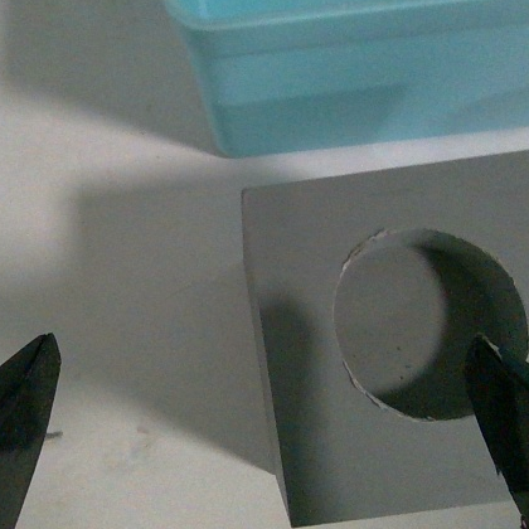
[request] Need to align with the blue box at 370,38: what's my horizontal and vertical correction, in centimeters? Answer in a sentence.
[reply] The alignment correction needed for the blue box at 370,38 in the gripper's own frame is 4.0 centimeters right and 4.5 centimeters up.
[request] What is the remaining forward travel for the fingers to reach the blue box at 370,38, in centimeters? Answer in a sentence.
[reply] The axial distance from the jaws to the blue box at 370,38 is 8.0 centimeters.
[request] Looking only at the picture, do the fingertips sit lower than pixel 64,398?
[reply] No.
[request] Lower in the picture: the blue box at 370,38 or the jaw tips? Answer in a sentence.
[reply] In the picture, the jaw tips appear lower than the blue box at 370,38.
